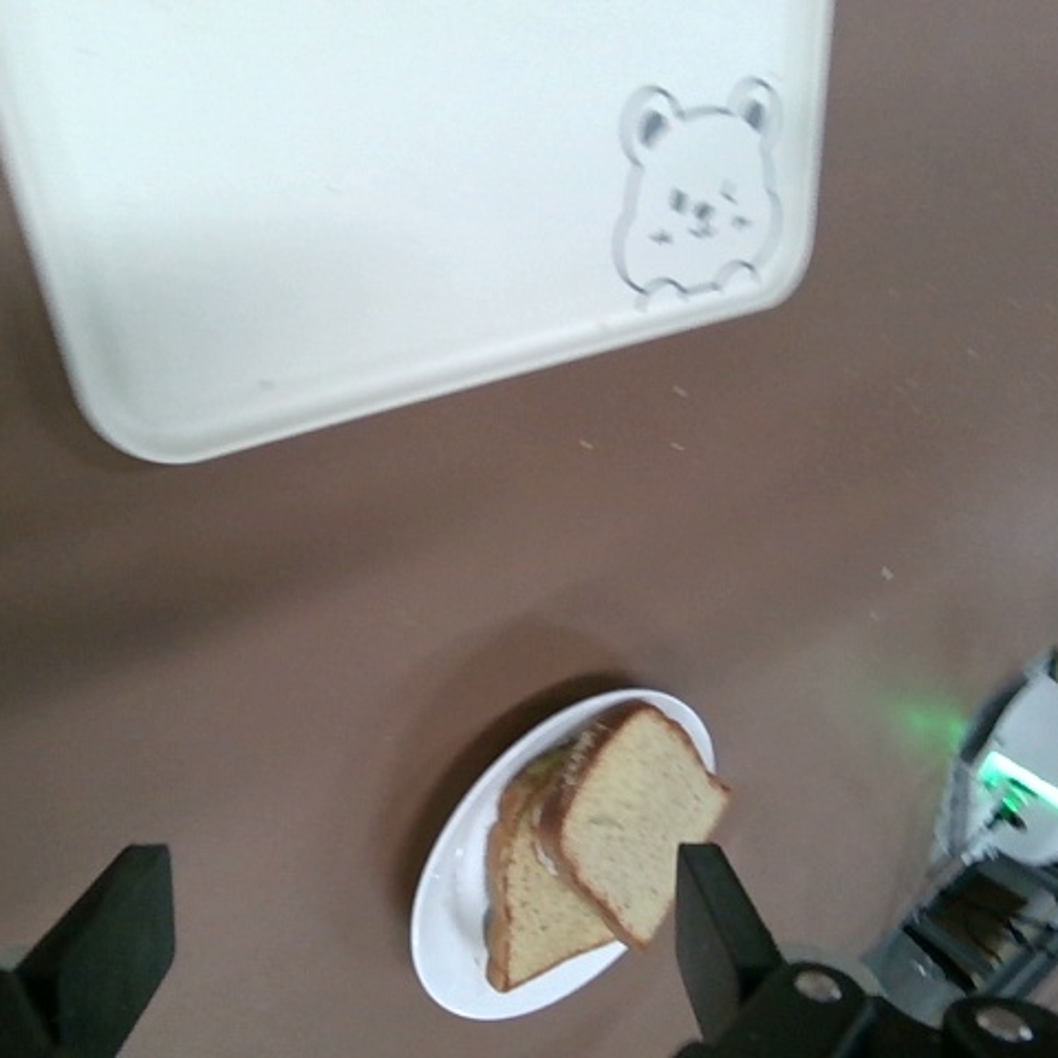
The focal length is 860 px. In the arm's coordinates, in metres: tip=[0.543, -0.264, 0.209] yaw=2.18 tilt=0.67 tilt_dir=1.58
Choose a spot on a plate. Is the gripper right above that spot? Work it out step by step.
Plate: pixel (457, 933)
Going straight down, the gripper lands at: (145, 508)
Offset right in the image ≈ 0.116 m
Offset up in the image ≈ -0.291 m
Image right, in the arm's axes = (cos(yaw), sin(yaw)) = (cos(2.18), sin(2.18)) = (-0.572, 0.820)
Image up, in the arm's axes = (-sin(yaw), cos(yaw)) = (-0.820, -0.572)
Move = offset right × image right + offset up × image up = 0.116 × (-0.572, 0.820) + (-0.291) × (-0.820, -0.572) = (0.172, 0.262) m
Goal = tip + move = (0.543, -0.264) + (0.172, 0.262) = (0.715, -0.002) m
Length of the move = √(0.172² + 0.262²) = 0.313 m
Lined up (within 0.02 m)? 0.313 ≥ 0.02, so no
